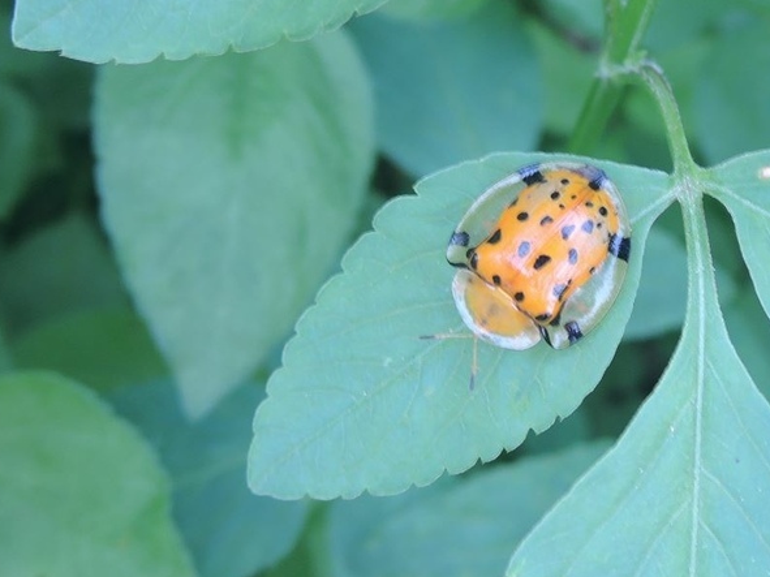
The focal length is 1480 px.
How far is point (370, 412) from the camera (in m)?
0.084
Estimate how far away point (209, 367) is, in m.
0.107
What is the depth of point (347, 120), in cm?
11.5
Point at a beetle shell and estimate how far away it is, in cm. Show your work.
Location: (540, 255)
Edge pixels: (477, 335), (605, 173)
Span in pixels = √((605 − 477)² + (335 − 173)²) = 206 px
Real span ≈ 1.3 cm
Depth = focal length × real span ÷ span in pixels = 1480 × 1.3 ÷ 206 = 9.3 cm
